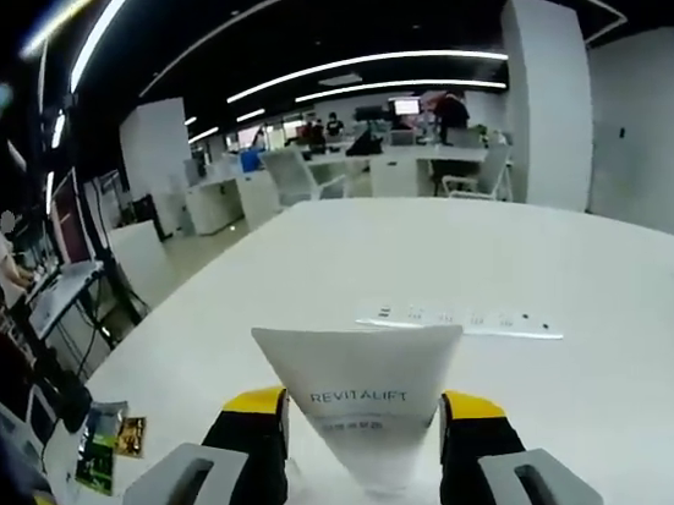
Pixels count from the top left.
> So how far away from us is pixel <409, 92> in this picture? No need to be exact.
From the viewpoint of this photo, pixel <409, 92> is 420 cm away.
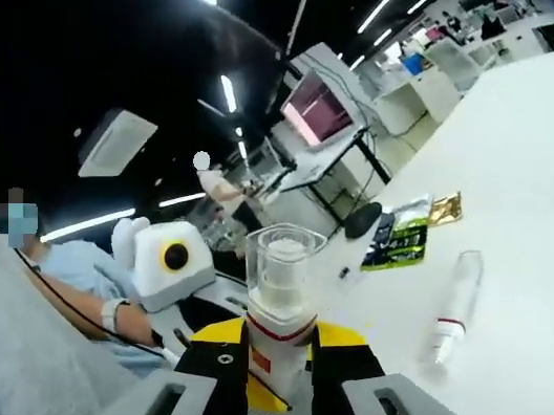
> So how far away from us is pixel <420, 230> in this picture? No need to be exact.
From the viewpoint of this photo, pixel <420, 230> is 28 cm away.
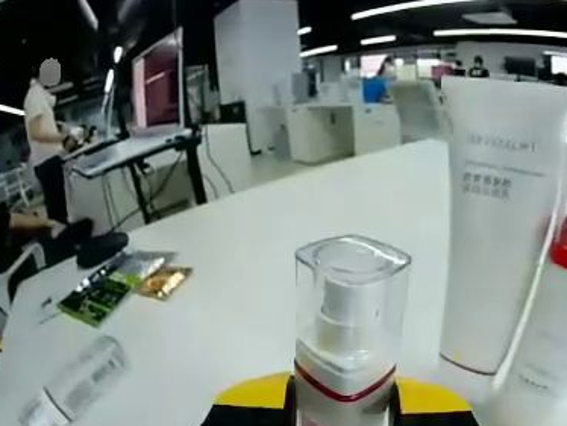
> So how far away from us is pixel <143, 91> in this picture? No need to be exact.
From the viewpoint of this photo, pixel <143, 91> is 80 cm away.
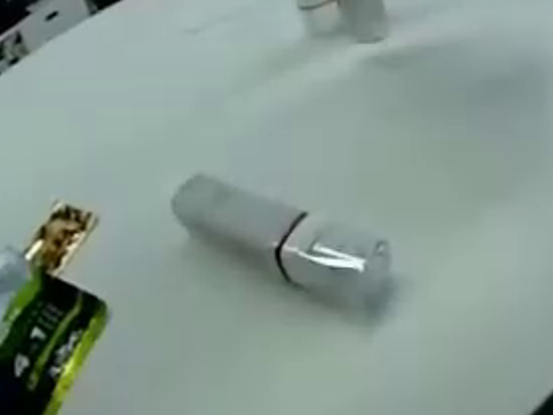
> So how far away from us is pixel <540, 228> in this picture? No need to be exact.
From the viewpoint of this photo, pixel <540, 228> is 18 cm away.
